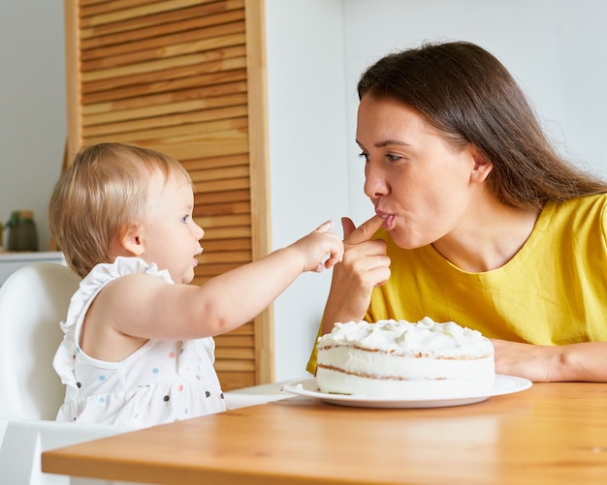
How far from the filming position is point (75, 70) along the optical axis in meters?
3.48

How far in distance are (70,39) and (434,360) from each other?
301 centimetres

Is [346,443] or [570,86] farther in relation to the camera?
[570,86]

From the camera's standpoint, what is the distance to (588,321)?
1.49 meters

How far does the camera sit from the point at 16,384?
1.21 meters

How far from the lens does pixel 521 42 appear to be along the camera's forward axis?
10.4 ft

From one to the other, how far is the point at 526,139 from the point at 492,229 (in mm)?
191

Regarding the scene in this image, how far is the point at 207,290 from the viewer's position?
3.47ft

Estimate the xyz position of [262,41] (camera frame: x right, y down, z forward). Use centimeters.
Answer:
(-15, -76, 299)

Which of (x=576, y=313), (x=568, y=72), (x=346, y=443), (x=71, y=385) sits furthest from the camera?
(x=568, y=72)

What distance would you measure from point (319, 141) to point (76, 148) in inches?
42.0

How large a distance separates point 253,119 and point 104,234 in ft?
5.74

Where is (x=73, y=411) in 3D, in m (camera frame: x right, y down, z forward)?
(-0.35, 0.26, 1.20)

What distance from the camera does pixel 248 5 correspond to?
119 inches

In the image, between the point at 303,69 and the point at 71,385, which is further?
the point at 303,69

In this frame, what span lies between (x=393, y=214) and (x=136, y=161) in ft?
1.61

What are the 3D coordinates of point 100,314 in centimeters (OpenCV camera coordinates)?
(-30, 10, 117)

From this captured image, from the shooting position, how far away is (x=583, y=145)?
10.0ft

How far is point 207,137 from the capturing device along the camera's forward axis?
123 inches

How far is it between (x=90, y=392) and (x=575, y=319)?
894 mm

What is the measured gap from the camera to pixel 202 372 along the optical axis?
1311 mm

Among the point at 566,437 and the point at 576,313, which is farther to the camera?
the point at 576,313

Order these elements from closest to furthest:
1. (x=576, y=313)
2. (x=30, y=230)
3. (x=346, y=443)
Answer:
(x=346, y=443) < (x=576, y=313) < (x=30, y=230)
